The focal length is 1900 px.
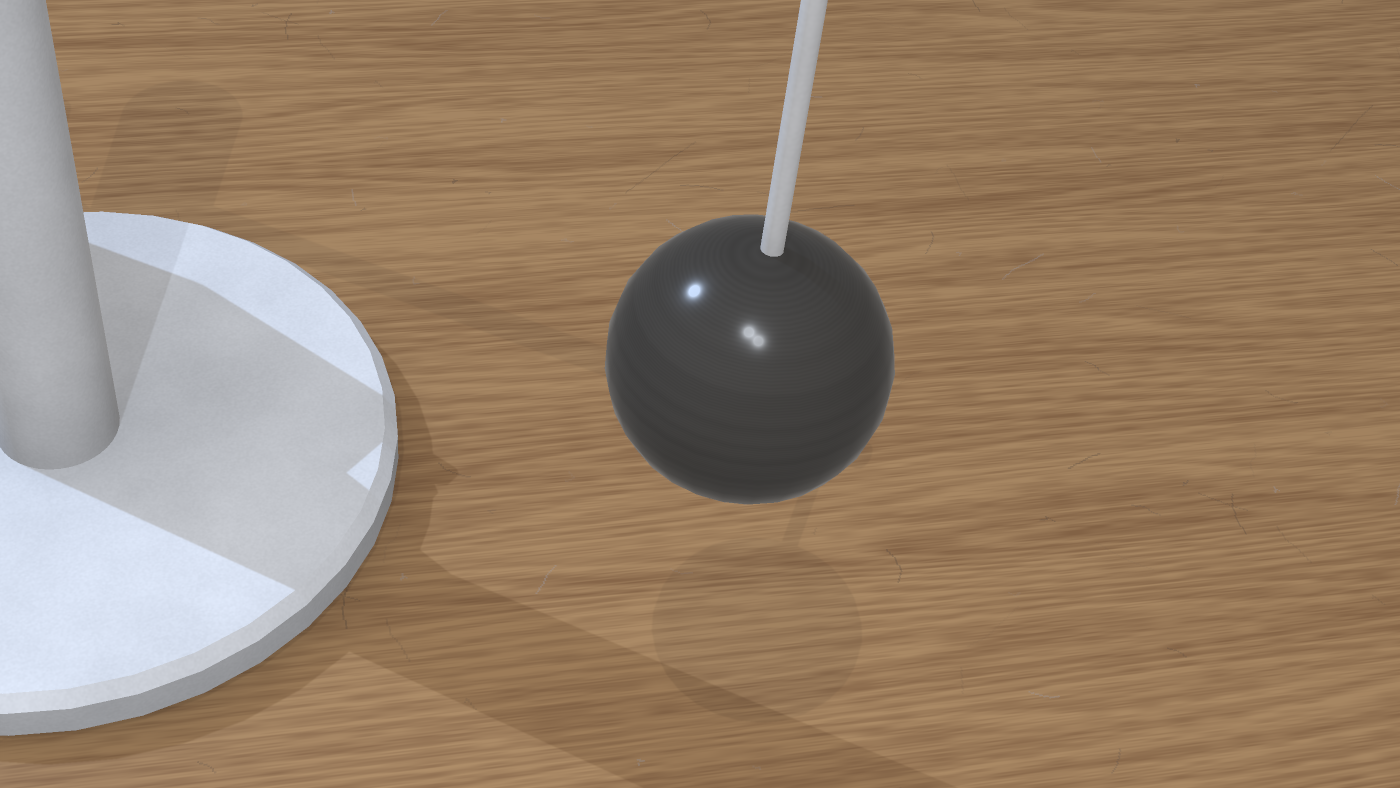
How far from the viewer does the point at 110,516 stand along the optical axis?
16.88 inches

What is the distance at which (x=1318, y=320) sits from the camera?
0.537 metres

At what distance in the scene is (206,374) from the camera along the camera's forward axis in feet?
1.514

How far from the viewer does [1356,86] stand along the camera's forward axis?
0.617 metres

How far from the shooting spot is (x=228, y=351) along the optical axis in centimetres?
46.7

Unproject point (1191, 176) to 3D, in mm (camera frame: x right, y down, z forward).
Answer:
(149, -66, 576)

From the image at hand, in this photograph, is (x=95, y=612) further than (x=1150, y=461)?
No

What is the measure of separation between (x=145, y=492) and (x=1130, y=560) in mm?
236

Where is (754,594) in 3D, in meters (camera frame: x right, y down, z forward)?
(0.013, 0.047, 0.449)

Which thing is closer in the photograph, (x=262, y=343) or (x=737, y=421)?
(x=737, y=421)

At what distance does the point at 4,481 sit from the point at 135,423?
3.2 cm

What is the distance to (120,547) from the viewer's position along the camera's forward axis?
0.423 m

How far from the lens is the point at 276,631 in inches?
16.41

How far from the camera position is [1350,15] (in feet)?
2.119

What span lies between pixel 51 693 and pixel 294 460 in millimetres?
79

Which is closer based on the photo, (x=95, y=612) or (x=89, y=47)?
(x=95, y=612)

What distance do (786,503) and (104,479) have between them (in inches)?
6.36
